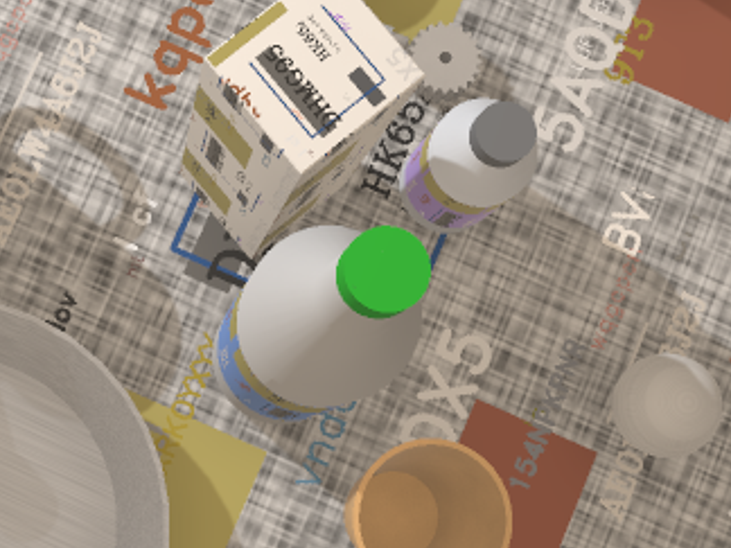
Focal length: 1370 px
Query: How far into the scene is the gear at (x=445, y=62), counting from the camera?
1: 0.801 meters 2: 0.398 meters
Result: 1
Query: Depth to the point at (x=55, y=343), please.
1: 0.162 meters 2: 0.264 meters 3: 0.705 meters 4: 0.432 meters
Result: 3
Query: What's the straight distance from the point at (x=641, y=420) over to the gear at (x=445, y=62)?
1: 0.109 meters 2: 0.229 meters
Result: 2
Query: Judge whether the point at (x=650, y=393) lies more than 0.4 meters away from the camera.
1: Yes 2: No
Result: 1
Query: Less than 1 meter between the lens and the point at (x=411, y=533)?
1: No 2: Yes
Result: 2
